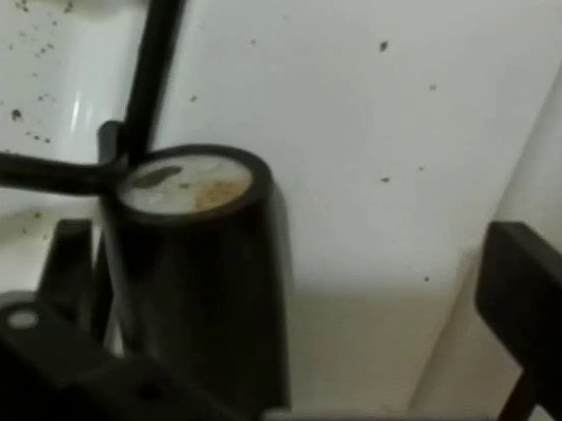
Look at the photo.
Question: How long would a straight line from the surface at column 432, row 336 to the surface at column 99, row 301 be?
Answer: The 3D distance between the surface at column 432, row 336 and the surface at column 99, row 301 comes to 100 mm.

Question: If you stretched a string from the surface at column 410, row 211 straight to the surface at column 370, row 86, how long would it be?
Answer: Measured point to point, the surface at column 410, row 211 and the surface at column 370, row 86 are 39 mm apart.

Question: Find the depth of the point at column 161, row 16.
Answer: The point at column 161, row 16 sits 163 mm from the camera.

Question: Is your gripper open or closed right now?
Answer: It is open.

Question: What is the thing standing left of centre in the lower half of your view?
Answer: It is a black cylinder with a pale, stained round top.

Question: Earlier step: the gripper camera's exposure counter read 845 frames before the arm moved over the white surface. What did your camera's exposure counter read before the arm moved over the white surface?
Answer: It read 845 frames.

Question: Estimate the distance that separates the stubby black cylinder at column 201, row 283 and the point at column 161, row 16.
Answer: A straight line from the stubby black cylinder at column 201, row 283 to the point at column 161, row 16 would be 61 mm long.

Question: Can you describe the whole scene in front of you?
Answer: I see a white surface scattered with small dark specks, with thin black bars crossing at the upper left. A black cylinder with a stained, pale top is left of centre. Dark gripper parts show at the lower left and the right edge.

